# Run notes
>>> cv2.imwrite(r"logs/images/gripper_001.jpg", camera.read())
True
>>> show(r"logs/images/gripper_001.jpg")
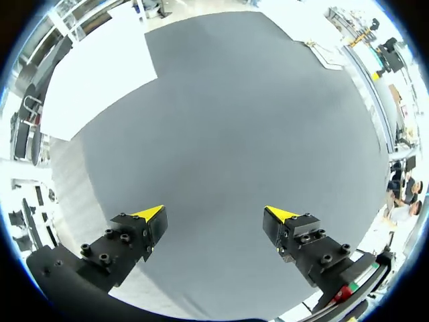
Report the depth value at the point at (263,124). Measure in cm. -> about 33 cm
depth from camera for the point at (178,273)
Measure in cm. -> about 27 cm
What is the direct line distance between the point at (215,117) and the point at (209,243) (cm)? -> about 29 cm
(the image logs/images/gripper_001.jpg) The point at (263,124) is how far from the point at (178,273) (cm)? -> about 44 cm
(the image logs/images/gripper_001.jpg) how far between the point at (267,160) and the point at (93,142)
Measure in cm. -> about 47 cm
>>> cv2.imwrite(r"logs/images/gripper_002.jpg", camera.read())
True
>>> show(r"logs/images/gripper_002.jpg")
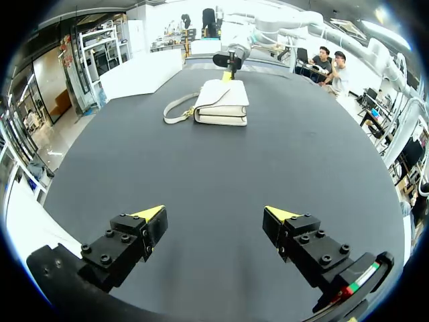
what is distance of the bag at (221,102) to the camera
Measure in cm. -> about 34 cm
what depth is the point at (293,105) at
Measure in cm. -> about 47 cm
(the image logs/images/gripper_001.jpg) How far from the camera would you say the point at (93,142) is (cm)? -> about 29 cm
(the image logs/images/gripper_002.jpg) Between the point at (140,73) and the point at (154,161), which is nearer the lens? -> the point at (154,161)
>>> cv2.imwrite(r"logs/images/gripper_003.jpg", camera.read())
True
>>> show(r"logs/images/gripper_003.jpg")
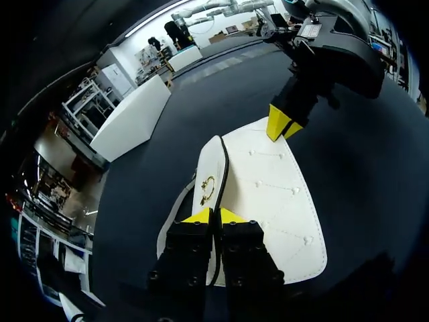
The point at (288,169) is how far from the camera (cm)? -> about 13 cm
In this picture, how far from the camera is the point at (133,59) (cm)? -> about 375 cm
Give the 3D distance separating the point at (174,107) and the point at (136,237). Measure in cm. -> about 51 cm
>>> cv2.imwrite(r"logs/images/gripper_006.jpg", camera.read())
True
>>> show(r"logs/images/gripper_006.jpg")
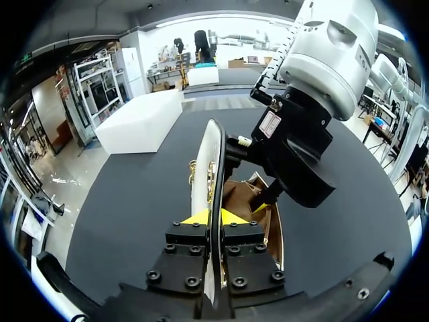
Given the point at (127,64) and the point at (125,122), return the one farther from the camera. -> the point at (127,64)
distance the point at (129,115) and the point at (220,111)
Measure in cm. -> about 47 cm
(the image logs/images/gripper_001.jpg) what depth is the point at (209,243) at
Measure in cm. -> about 29 cm
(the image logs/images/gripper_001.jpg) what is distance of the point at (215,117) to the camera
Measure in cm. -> about 32 cm
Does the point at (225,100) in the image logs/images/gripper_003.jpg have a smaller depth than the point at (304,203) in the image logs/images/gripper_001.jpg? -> no
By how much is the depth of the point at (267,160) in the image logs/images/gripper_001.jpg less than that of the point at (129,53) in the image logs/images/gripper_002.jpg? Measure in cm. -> 247 cm
